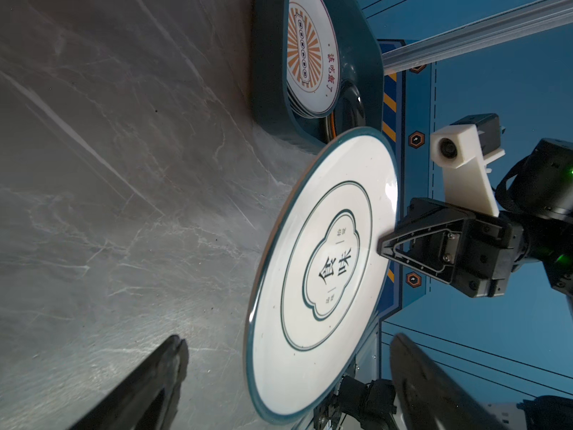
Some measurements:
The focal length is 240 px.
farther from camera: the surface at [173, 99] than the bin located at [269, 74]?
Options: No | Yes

No

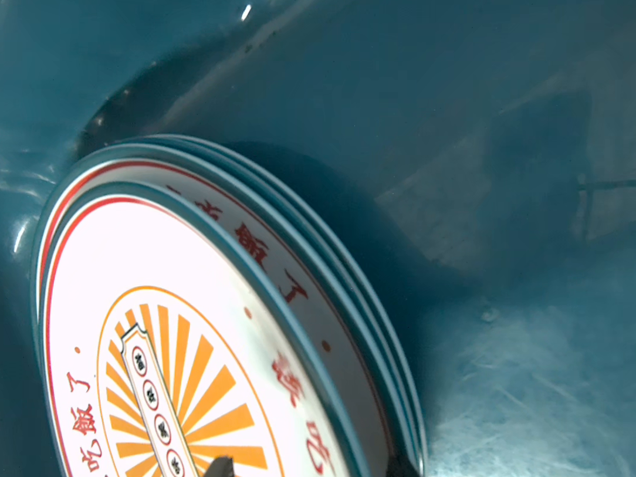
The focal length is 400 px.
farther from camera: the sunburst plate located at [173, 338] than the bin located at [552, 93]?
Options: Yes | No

Yes

